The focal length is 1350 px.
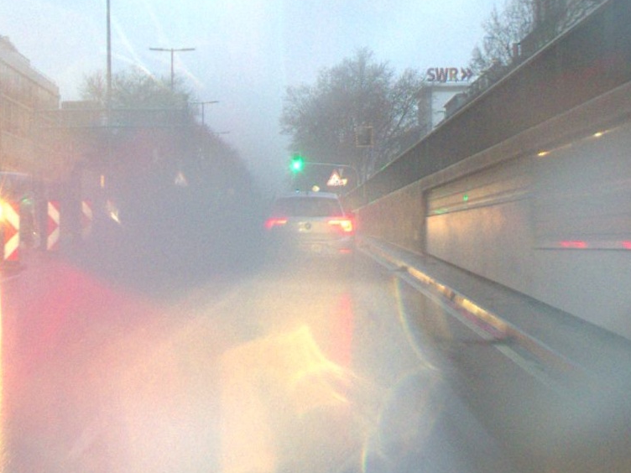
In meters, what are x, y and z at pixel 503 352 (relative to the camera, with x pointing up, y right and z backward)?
(-1.07, 1.83, -13.21)

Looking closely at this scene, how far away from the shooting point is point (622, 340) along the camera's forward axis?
12.7 meters

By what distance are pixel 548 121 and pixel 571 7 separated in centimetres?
2580

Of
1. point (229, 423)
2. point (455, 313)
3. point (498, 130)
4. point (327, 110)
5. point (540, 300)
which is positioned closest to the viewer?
point (229, 423)

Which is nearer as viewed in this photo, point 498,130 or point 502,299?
point 502,299

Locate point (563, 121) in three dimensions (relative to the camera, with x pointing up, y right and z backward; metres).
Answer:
(1.13, 2.55, -13.95)

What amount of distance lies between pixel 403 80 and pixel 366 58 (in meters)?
2.26

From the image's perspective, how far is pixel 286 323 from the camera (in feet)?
74.6

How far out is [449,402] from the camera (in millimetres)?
9888

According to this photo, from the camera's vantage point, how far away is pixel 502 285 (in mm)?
19277

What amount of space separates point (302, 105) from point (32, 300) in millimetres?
49020

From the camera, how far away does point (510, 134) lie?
19.6 metres

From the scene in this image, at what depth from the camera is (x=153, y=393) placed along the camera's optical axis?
29.2 m

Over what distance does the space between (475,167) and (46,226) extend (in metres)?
11.9

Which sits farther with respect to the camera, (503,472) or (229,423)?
(229,423)

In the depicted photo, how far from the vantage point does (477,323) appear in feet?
51.8

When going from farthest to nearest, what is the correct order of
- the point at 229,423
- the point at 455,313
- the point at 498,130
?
the point at 498,130, the point at 455,313, the point at 229,423

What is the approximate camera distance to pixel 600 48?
46.0 ft

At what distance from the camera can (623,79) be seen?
42.9 ft

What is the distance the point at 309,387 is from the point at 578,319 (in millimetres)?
8961

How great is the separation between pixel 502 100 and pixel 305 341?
5556 mm

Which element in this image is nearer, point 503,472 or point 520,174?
point 503,472

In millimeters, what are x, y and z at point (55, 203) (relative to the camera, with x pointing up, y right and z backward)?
(684, -5580, -29058)
